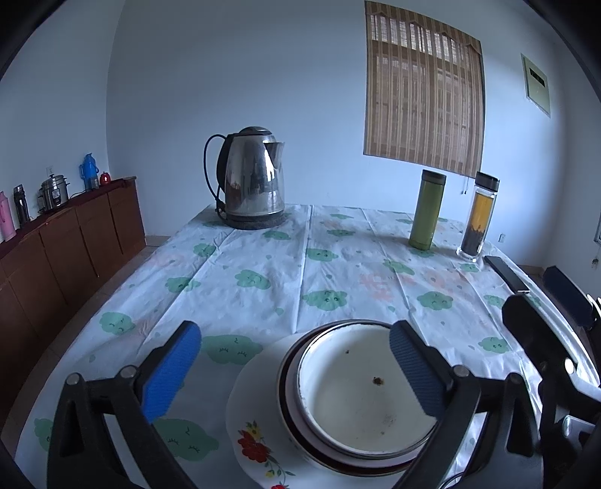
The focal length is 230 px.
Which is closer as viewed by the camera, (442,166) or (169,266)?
(169,266)

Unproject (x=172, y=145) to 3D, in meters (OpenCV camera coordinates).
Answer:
(-1.075, -0.992, 1.662)

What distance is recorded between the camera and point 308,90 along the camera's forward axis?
1.395 metres

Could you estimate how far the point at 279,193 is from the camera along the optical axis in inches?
22.52

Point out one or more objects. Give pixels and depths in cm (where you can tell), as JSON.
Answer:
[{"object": "green flask", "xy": [425, 210], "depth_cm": 45.7}, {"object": "red-rimmed bowl", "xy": [290, 421], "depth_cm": 10.2}, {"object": "white enamel bowl", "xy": [350, 391], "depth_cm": 15.3}, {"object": "steel kettle", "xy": [252, 180], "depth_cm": 52.4}, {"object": "wooden sideboard", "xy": [75, 233]}, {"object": "glass tea bottle", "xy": [479, 217]}]

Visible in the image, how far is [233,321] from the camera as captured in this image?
28.5 cm

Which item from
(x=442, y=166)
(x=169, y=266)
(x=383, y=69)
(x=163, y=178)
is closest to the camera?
(x=169, y=266)

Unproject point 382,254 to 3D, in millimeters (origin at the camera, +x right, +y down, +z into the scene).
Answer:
(188, -5, 458)

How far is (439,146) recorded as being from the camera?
1492 millimetres

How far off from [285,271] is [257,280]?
52mm

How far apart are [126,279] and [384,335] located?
16.57 inches

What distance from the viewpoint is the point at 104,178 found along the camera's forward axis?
154.6cm

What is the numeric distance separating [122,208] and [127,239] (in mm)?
314

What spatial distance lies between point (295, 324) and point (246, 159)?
0.401m

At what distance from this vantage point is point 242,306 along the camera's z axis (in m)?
0.312

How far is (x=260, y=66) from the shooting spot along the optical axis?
1.308m

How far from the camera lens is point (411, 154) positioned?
5.167ft

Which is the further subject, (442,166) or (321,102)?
(442,166)
